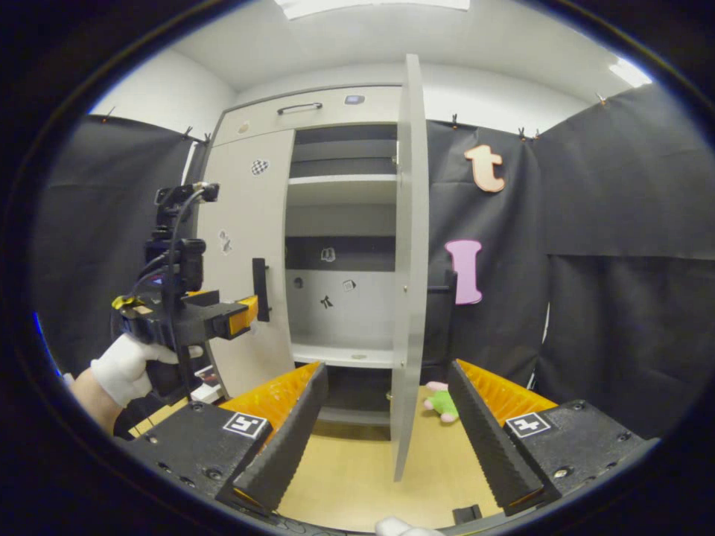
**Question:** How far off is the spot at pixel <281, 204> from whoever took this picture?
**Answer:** That's 0.460 metres.

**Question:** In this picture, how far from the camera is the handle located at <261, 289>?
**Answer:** Depth: 0.450 metres.

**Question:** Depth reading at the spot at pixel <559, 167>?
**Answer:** Maybe 0.708 metres.

